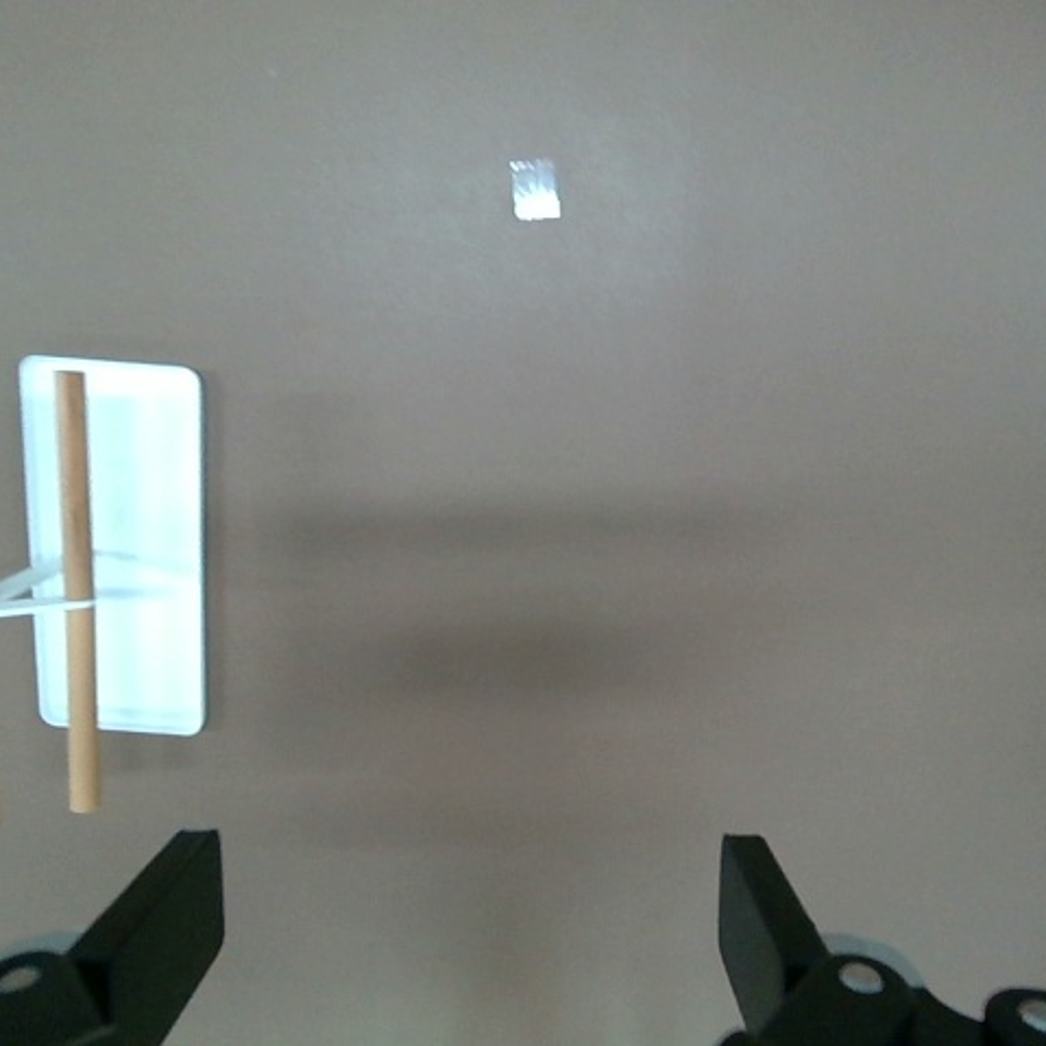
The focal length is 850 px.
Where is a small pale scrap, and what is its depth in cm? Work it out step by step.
Position in the image: (532, 175)
Edge pixels: (532, 159), (537, 218)
Apparent size = sqrt((537 - 532)**2 + (218 - 159)**2) = 59 px
Physical size ~ 3.3 cm
Distance = focal length * physical size / apparent size = 850 * 3.3 / 59 = 47.5 cm
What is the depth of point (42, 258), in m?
0.50
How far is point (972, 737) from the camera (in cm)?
57.4
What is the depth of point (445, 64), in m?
0.48
